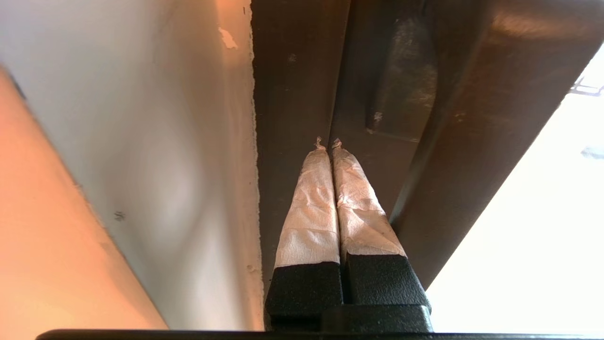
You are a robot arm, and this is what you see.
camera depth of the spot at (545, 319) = 111.1 centimeters.
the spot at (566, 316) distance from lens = 112.4 centimeters.
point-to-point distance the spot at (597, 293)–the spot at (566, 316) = 20.7 centimeters.
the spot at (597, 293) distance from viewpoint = 119.9 centimeters.
